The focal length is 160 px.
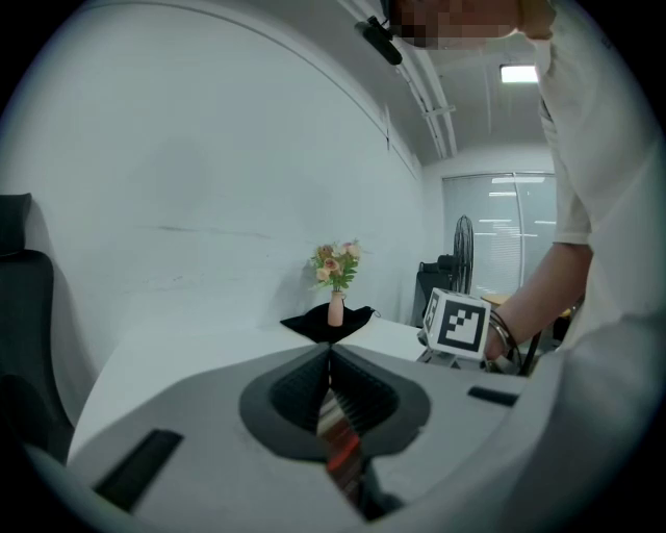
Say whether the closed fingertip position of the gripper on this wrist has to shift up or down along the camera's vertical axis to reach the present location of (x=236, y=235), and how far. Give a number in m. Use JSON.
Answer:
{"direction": "up", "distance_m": 0.148}

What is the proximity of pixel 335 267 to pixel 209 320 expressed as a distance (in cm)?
41.5

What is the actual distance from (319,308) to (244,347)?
1.142ft

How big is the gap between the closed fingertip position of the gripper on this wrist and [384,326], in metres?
0.561

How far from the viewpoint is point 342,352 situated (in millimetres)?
94

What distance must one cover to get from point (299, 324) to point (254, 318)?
0.157 metres

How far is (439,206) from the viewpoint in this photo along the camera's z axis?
6.637ft

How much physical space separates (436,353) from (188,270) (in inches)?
22.31

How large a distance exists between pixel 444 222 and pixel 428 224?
0.824 ft

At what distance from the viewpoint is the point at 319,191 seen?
66.1 centimetres

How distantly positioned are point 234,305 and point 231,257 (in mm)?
151

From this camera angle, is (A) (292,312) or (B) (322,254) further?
(A) (292,312)

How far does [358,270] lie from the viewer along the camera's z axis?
91.2 cm

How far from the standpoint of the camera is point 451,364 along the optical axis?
130mm

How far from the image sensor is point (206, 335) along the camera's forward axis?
1.213ft

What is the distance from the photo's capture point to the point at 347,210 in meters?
0.804

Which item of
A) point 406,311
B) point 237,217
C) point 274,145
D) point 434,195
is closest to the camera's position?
point 237,217

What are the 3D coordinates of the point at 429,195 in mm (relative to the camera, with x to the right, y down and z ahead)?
(1494, -1117, 2107)

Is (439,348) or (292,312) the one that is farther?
(292,312)

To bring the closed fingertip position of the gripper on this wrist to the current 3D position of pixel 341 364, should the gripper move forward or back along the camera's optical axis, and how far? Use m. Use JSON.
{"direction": "back", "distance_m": 0.021}

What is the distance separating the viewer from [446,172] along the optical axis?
1.910 meters

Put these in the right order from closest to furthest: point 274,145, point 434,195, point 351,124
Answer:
point 274,145
point 351,124
point 434,195

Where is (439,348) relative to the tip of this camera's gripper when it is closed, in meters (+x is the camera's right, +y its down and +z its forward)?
(0.105, 0.034, 0.028)

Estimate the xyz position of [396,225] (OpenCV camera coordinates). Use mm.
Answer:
(566, -368, 1319)

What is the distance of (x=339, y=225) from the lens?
770mm

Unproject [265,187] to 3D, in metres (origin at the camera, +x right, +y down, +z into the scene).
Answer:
(-0.233, -0.272, 0.484)
